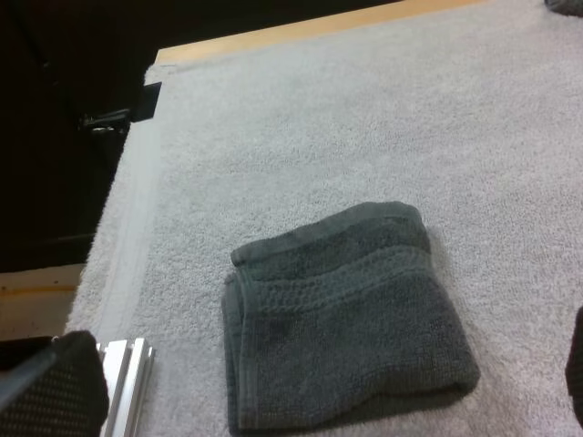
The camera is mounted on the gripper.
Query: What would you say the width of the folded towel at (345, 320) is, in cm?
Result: approximately 14.2 cm
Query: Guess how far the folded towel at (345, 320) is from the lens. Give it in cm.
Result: approximately 33.6 cm
